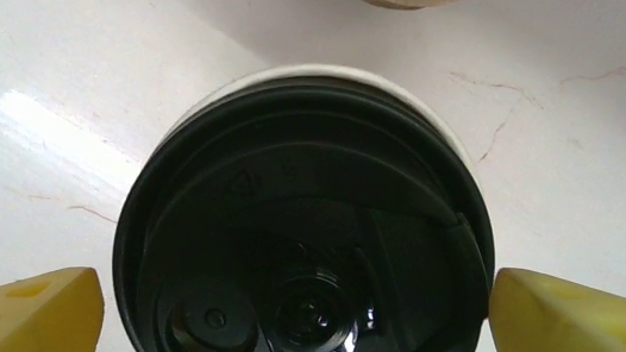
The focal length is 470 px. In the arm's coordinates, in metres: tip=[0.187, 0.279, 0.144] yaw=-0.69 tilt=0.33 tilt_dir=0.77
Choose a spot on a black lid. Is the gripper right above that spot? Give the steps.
Black lid: pixel (305, 250)
Going straight down, the gripper lands at: (296, 290)
Offset right in the image ≈ 0.001 m
Offset up in the image ≈ 0.008 m
Image right, in the arm's axes = (cos(yaw), sin(yaw)) = (cos(-0.69), sin(-0.69)) = (0.771, -0.637)
Image up, in the arm's axes = (-sin(yaw), cos(yaw)) = (0.637, 0.771)
Move = offset right × image right + offset up × image up = 0.001 × (0.771, -0.637) + 0.008 × (0.637, 0.771) = (0.006, 0.006) m
Goal = tip + move = (0.187, 0.279) + (0.006, 0.006) = (0.193, 0.285) m
Distance to move = √(0.006² + 0.006²) = 0.008 m
Lined up (within 0.02 m)? 0.008 < 0.02, so yes
